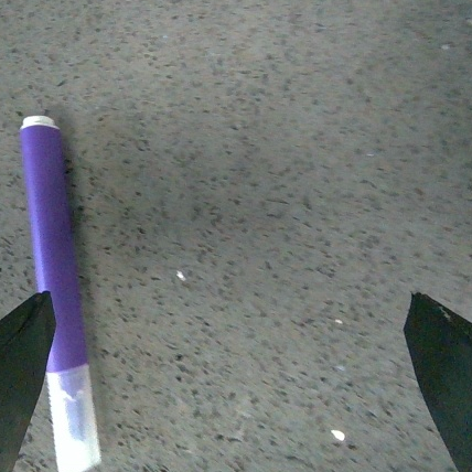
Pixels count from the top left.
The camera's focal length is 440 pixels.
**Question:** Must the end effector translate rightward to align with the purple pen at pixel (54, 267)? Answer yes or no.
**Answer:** no

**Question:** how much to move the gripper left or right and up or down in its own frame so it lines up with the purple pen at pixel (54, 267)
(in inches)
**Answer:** Move the gripper 2.3in to the left and 1.2in down.

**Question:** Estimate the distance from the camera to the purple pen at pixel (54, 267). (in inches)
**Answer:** Roughly 6.5in from the viewpoint.

